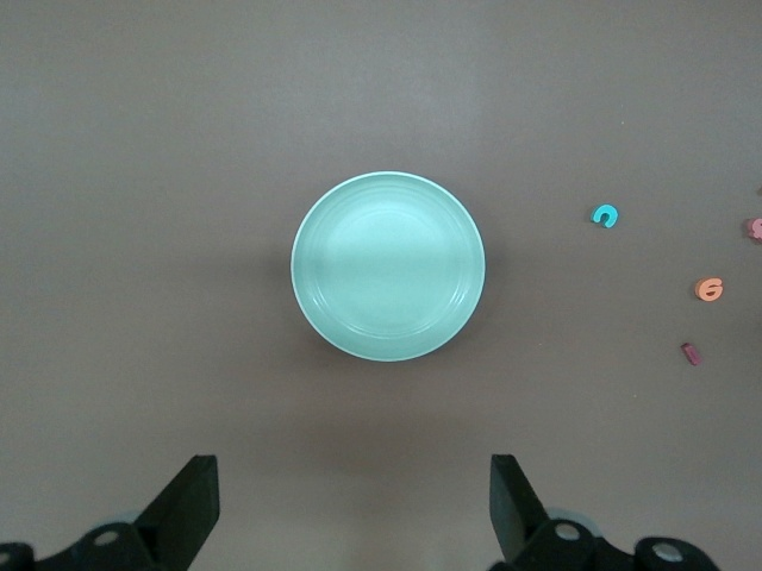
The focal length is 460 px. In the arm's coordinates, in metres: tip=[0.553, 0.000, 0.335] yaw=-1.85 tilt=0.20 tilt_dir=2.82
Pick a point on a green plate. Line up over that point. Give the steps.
Green plate: pixel (387, 256)
Spot straight below the gripper: (376, 260)
Error right in the picture ≈ 0.011 m
Error up in the picture ≈ 0.004 m
Picture right, in the arm's axes = (cos(yaw), sin(yaw)) = (cos(-1.85), sin(-1.85)) = (-0.276, -0.961)
Picture up, in the arm's axes = (-sin(yaw), cos(yaw)) = (0.961, -0.276)
Move = error right × picture right + error up × picture up = 0.011 × (-0.276, -0.961) + 0.004 × (0.961, -0.276) = (0.001, -0.012) m
Target = tip + move = (0.553, 0.000) + (0.001, -0.012) = (0.554, -0.012) m
Distance to move = √(0.001² + (-0.012)²) = 0.012 m
Lined up before moving (within 0.02 m)? 0.012 < 0.02, so yes
